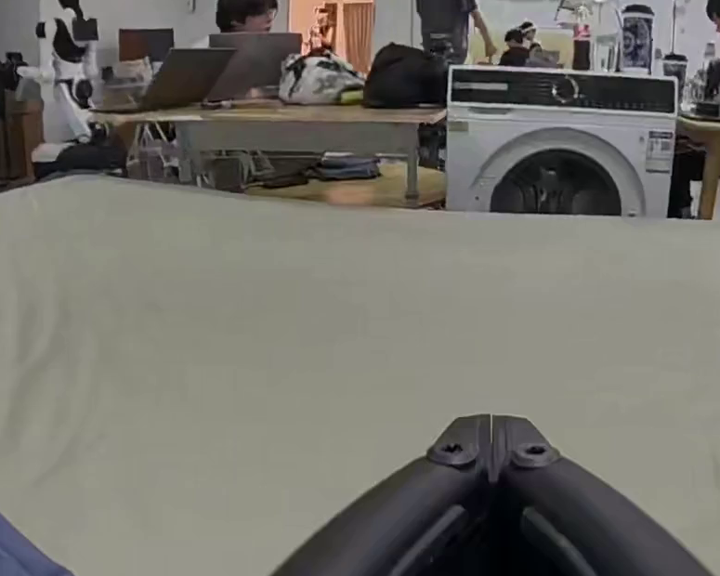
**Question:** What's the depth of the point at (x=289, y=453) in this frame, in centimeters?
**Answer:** 39.1 cm

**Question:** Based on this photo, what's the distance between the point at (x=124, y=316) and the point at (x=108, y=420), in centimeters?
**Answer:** 20.6 cm

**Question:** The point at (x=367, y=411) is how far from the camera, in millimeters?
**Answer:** 437 mm

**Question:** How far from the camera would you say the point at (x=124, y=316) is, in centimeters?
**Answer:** 60.3 cm

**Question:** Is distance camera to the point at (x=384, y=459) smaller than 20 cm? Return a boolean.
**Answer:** False

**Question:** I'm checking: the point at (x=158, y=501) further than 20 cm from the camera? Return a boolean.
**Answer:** True

